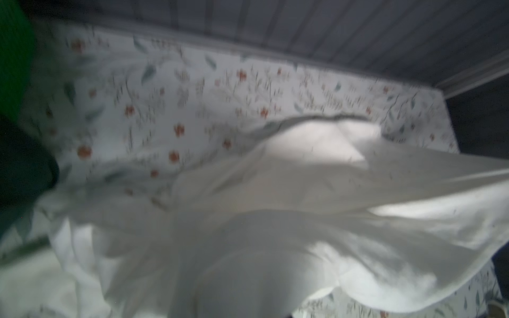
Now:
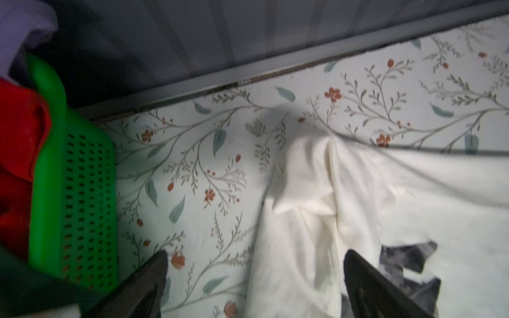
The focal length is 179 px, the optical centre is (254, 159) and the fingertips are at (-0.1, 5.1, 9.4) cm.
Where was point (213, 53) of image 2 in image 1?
[160, 9]
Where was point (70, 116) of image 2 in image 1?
out of view
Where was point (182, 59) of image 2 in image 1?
[132, 2]
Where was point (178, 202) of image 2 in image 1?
[97, 108]
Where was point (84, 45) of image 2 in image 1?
out of view
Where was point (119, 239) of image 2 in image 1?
[21, 123]
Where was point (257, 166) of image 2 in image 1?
[176, 102]
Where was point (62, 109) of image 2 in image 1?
out of view
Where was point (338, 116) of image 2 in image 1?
[241, 89]
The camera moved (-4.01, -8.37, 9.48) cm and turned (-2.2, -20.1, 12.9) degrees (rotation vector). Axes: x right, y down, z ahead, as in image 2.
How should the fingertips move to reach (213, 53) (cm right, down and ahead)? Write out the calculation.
In image 1: (160, 9)
Lens distortion: small, but non-square pixels can throw off triangulation
Depth by eye ≈ 23.3 cm
Right of the camera ≈ -5.4 cm
Down from the camera ≈ -12.9 cm
From the fingertips = (right, down, depth) − fingertips = (-5.4, -12.9, 23.3) − (-0.1, 5.1, 9.4) = (-5.3, -18.0, 13.9) cm
Would the fingertips close on that exact spot? no
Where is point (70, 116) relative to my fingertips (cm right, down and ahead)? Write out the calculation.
In image 1: out of view, so can't triangulate
Depth by eye ≈ 16.0 cm
Right of the camera ≈ -16.6 cm
Down from the camera ≈ -3.6 cm
From the fingertips = (right, down, depth) − fingertips = (-16.6, -3.6, 16.0) − (-0.1, 5.1, 9.4) = (-16.5, -8.7, 6.6) cm
Would the fingertips close on that exact spot? no
